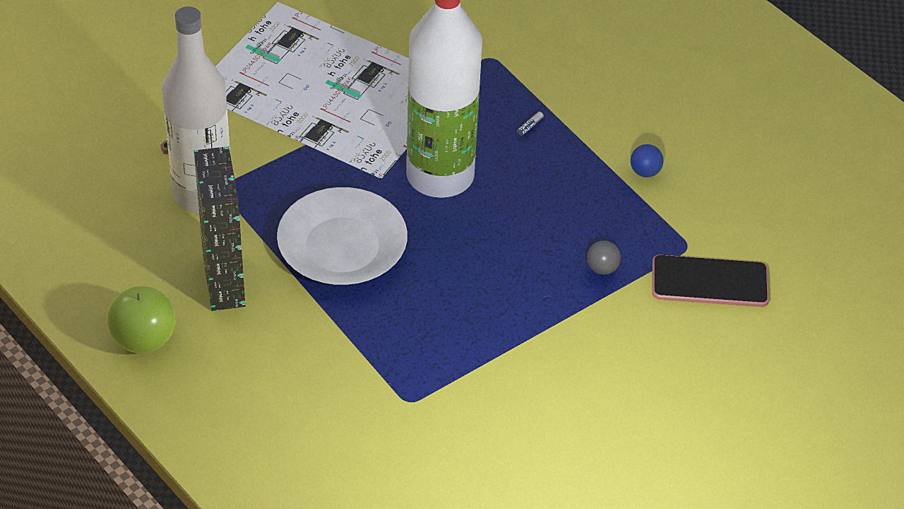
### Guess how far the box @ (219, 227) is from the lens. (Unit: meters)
2.42 metres

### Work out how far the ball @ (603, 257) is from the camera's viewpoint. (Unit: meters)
2.55 metres

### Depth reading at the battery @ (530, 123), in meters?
2.74 metres

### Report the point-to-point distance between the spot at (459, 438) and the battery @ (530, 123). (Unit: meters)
0.51 metres

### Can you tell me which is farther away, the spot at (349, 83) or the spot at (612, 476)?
the spot at (349, 83)

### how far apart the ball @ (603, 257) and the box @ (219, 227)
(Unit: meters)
0.47 metres

